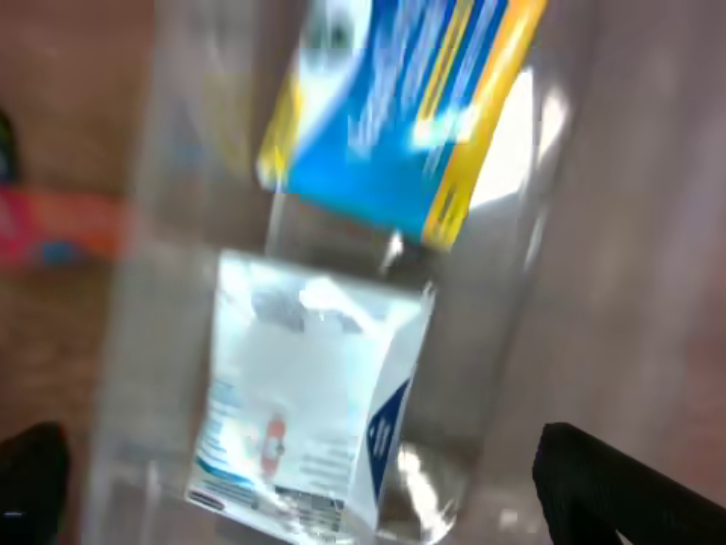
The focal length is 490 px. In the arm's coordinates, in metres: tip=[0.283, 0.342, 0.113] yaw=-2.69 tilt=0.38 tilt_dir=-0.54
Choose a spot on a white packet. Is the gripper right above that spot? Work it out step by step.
White packet: at (318, 333)
Spot straight below the gripper: (344, 345)
Gap right in the picture: about -0.009 m
Gap up in the picture: about 0.003 m
Picture right, in the arm's axes = (cos(yaw), sin(yaw)) = (cos(-2.69), sin(-2.69)) = (-0.900, -0.436)
Picture up, in the arm's axes = (-sin(yaw), cos(yaw)) = (0.436, -0.900)
Move = gap right * picture right + gap up * picture up = -0.009 * (-0.900, -0.436) + 0.003 * (0.436, -0.900) = (0.009, 0.001) m
Goal = tip + move = (0.283, 0.342) + (0.009, 0.001) = (0.292, 0.343) m
Length of the move = sqrt(0.009^2 + 0.001^2) = 0.009 m
Lined up (within 0.02 m)? 0.009 < 0.02, so yes
